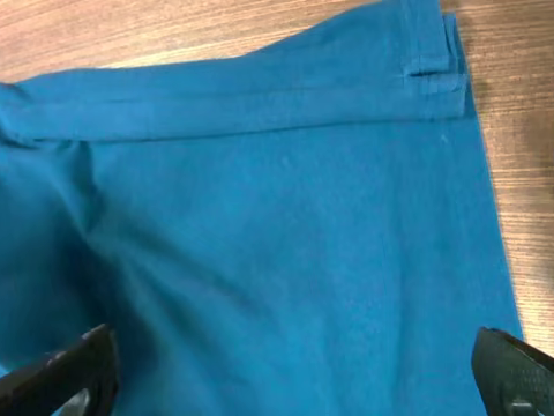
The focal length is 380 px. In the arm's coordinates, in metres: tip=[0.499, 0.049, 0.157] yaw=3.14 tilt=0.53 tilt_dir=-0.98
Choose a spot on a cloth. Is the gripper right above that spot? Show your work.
Cloth: at (232, 206)
Going straight down, the gripper lands at: (383, 260)
Gap right in the image ~ -0.117 m
Gap up in the image ~ 0.036 m
Image right, in the arm's axes = (cos(yaw), sin(yaw)) = (cos(3.14), sin(3.14)) = (-1.000, 0.002)
Image up, in the arm's axes = (-sin(yaw), cos(yaw)) = (-0.002, -1.000)
Move = gap right * image right + gap up * image up = -0.117 * (-1.000, 0.002) + 0.036 * (-0.002, -1.000) = (0.117, -0.036) m
New position = tip + move = (0.499, 0.049) + (0.117, -0.036) = (0.616, 0.013) m
Distance to move = sqrt(0.117**2 + (-0.036)**2) = 0.122 m
Lined up (within 0.02 m)? 0.122 >= 0.02, so no
